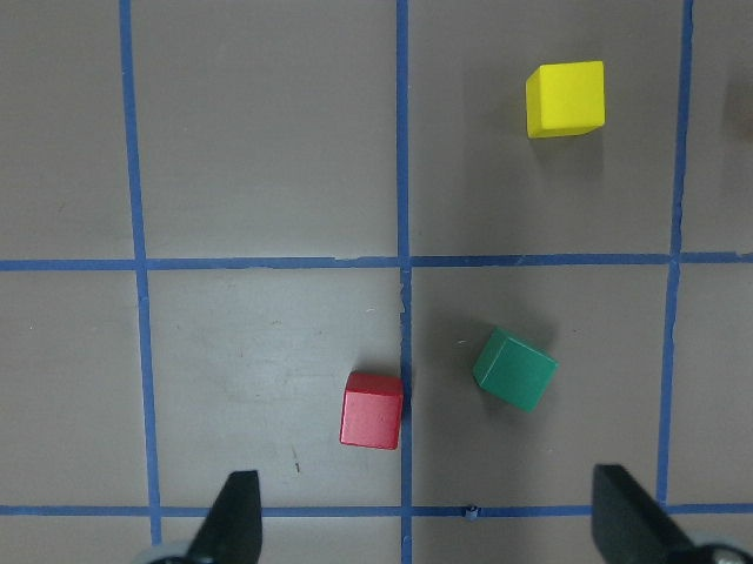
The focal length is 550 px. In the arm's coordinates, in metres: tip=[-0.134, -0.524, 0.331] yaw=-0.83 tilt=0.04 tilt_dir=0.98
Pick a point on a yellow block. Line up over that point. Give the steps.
Yellow block: at (566, 91)
Where the gripper would land: (399, 318)
Error right in the image ≈ 0.131 m
Error up in the image ≈ 0.185 m
Image right, in the arm's axes = (cos(yaw), sin(yaw)) = (cos(-0.83), sin(-0.83)) = (0.675, -0.738)
Image up, in the arm's axes = (-sin(yaw), cos(yaw)) = (0.738, 0.675)
Move = error right · image right + error up · image up = 0.131 · (0.675, -0.738) + 0.185 · (0.738, 0.675) = (0.225, 0.028) m
Target = tip + move = (-0.134, -0.524) + (0.225, 0.028) = (0.091, -0.496) m
Distance to move = √(0.225² + 0.028²) = 0.227 m
Lined up already (within 0.02 m)? 0.227 ≥ 0.02, so no
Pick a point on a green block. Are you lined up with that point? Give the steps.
Green block: at (513, 370)
Where the gripper would land: (399, 318)
Error right in the image ≈ 0.092 m
Error up in the image ≈ -0.038 m
Image right, in the arm's axes = (cos(yaw), sin(yaw)) = (cos(-0.83), sin(-0.83)) = (0.675, -0.738)
Image up, in the arm's axes = (-sin(yaw), cos(yaw)) = (0.738, 0.675)
Move = error right · image right + error up · image up = 0.092 · (0.675, -0.738) + (-0.038) · (0.738, 0.675) = (0.034, -0.094) m
Target = tip + move = (-0.134, -0.524) + (0.034, -0.094) = (-0.100, -0.618) m
Distance to move = √(0.034² + (-0.094)²) = 0.100 m
Lined up (within 0.02 m)? 0.100 ≥ 0.02, so no
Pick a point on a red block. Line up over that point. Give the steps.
Red block: at (372, 402)
Where the gripper would land: (399, 318)
Error right in the image ≈ -0.025 m
Error up in the image ≈ -0.063 m
Image right, in the arm's axes = (cos(yaw), sin(yaw)) = (cos(-0.83), sin(-0.83)) = (0.675, -0.738)
Image up, in the arm's axes = (-sin(yaw), cos(yaw)) = (0.738, 0.675)
Move = error right · image right + error up · image up = -0.025 · (0.675, -0.738) + (-0.063) · (0.738, 0.675) = (-0.063, -0.024) m
Target = tip + move = (-0.134, -0.524) + (-0.063, -0.024) = (-0.197, -0.548) m
Distance to move = √((-0.063)² + (-0.024)²) = 0.067 m
Lined up already (within 0.02 m)? 0.067 ≥ 0.02, so no
